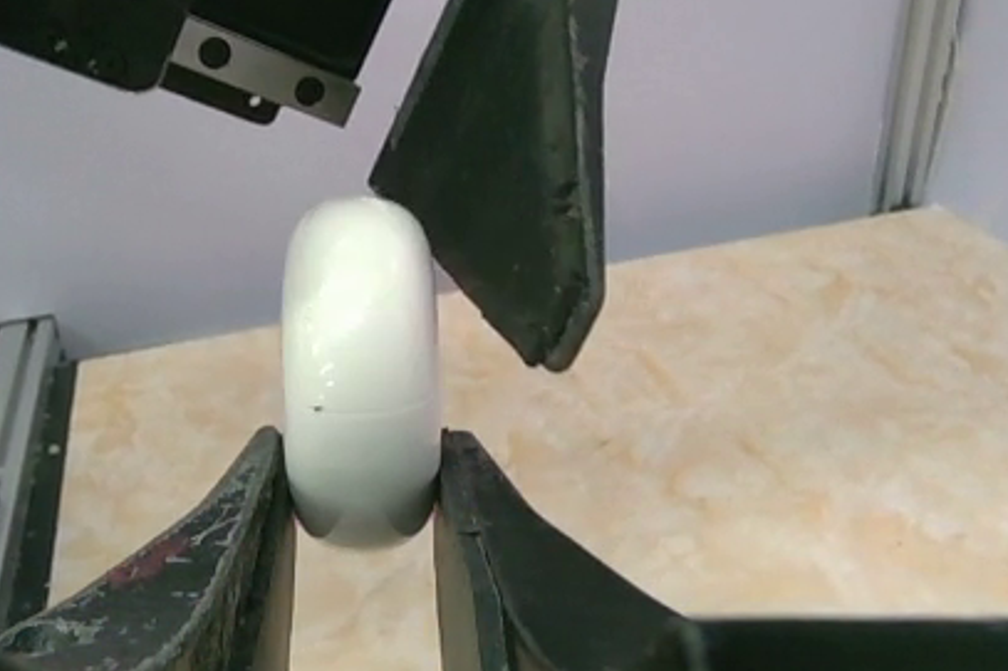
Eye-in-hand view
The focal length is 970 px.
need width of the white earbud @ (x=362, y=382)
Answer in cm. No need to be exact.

2

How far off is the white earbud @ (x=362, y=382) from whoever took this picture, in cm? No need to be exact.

11

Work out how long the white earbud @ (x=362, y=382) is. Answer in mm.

45

